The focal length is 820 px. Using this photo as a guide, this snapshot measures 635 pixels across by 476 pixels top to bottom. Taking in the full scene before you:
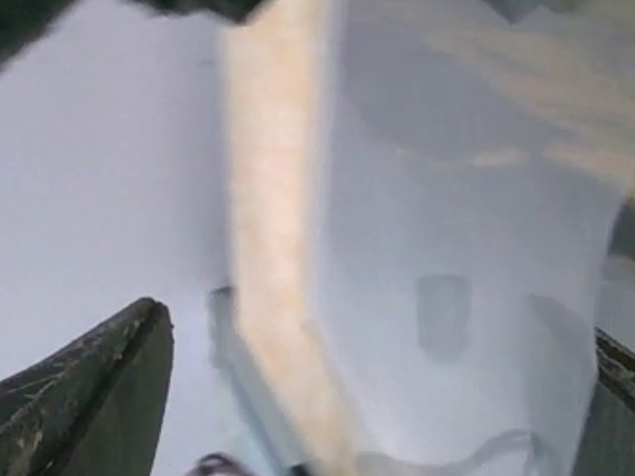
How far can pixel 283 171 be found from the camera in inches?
19.84

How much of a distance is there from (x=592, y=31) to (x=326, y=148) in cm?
21.9

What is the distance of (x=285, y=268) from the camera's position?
0.54m

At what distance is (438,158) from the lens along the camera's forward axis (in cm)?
31.1

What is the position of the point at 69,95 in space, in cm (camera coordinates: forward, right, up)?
(61.8, -18.4, 10.7)

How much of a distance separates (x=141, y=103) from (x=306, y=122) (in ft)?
0.78

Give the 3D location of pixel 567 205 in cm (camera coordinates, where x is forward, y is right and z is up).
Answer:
(24.3, 7.6, 1.0)

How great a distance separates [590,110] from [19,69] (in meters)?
0.48

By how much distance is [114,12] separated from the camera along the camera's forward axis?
0.60m

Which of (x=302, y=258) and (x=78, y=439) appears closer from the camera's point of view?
(x=78, y=439)

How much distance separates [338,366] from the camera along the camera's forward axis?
473mm

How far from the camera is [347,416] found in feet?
1.55

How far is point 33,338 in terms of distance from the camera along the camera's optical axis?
703 millimetres

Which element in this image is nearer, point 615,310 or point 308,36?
point 615,310

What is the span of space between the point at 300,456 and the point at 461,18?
1.264 feet

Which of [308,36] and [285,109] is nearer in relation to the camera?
[308,36]

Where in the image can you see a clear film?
[474,120]

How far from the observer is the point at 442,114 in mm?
303
